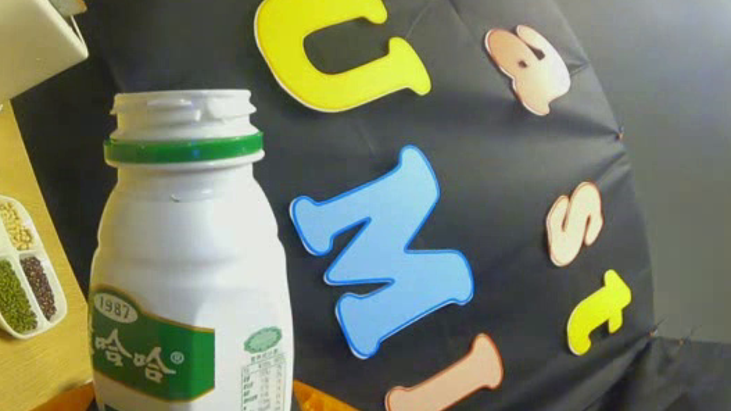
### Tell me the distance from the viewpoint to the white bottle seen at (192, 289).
0.092 meters

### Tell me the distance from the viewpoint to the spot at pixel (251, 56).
0.851 meters

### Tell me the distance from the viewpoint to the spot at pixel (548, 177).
1.017 meters

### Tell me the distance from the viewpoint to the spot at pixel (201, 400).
0.096 meters

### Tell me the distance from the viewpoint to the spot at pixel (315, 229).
0.837 meters

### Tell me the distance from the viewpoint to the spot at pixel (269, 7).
0.884 meters

